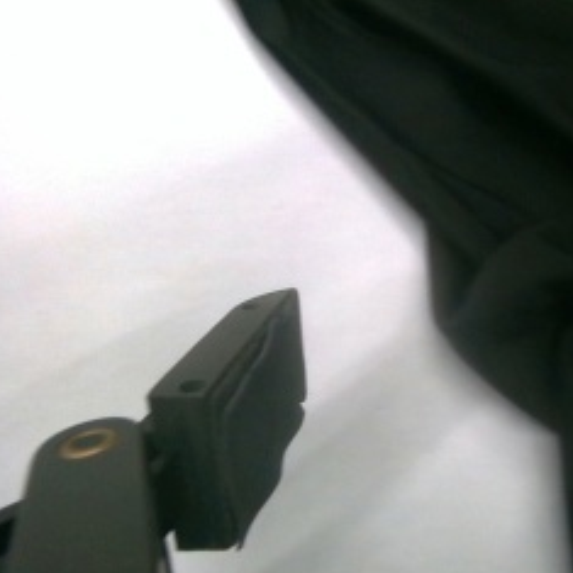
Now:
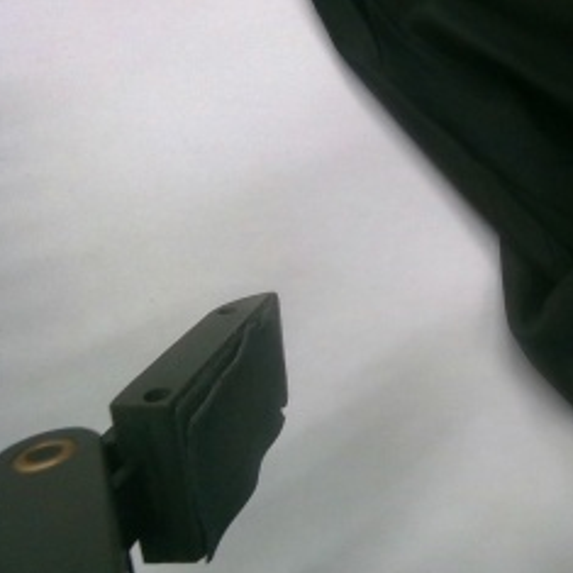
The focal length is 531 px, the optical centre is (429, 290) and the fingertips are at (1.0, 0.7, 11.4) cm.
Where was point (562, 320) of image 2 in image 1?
[487, 304]
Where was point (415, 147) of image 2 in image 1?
[335, 130]
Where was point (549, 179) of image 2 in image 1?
[476, 158]
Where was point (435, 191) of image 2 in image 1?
[356, 176]
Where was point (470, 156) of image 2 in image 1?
[392, 138]
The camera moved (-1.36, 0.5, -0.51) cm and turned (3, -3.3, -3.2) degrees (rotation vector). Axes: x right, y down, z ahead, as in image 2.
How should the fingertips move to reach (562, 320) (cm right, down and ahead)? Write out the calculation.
Same point in image 1: (487, 304)
Lens distortion: small
With the camera's turn undone = (487, 304) rotated by (-3, 3.3, 3.2) degrees = (517, 336)
Parallax in x = 517 - 562 = -45 px
Pixels from centre = 517 - 429 = 88 px
Depth = (focal length * move right - pixels from centre * move ahead) / parallax = (531 * (-1.36) - 88 * (-0.51)) / (-45) = (-722.16 - (-44.88)) / (-45) = -677.28 / (-45) = 15.1 cm
Right of the camera = (x - centre x) * depth / focal length = (562 - 429) * 15.1 / 531 = 3.8 cm
Down from the camera = (y - centre y) * depth / focal length = (320 - 290) * 15.1 / 531 = 0.9 cm
Offset = (right, down, depth) - fingertips = (3.8, 0.9, 15.1) - (1.0, 0.7, 11.4) = (2.8, 0.2, 3.7) cm
Is that point where the fingertips would close? no
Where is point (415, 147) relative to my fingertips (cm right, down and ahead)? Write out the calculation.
Same point in image 1: (335, 130)
Lens distortion: small
With the camera's turn undone = (335, 130) rotated by (-3, 3.3, 3.2) degrees = (375, 157)
Parallax in x = 375 - 415 = -40 px
Pixels from centre = 375 - 429 = -54 px
Depth = (focal length * move right - pixels from centre * move ahead) / parallax = (531 * (-1.36) - (-54) * (-0.51)) / (-40) = (-722.16 - 27.54) / (-40) = -749.7 / (-40) = 18.7 cm
Right of the camera = (x - centre x) * depth / focal length = (415 - 429) * 18.7 / 531 = -0.5 cm
Down from the camera = (y - centre y) * depth / focal length = (147 - 290) * 18.7 / 531 = -5.0 cm
Offset = (right, down, depth) - fingertips = (-0.5, -5.0, 18.7) - (1.0, 0.7, 11.4) = (-1.5, -5.7, 7.3) cm
Is that point where the fingertips would close? no
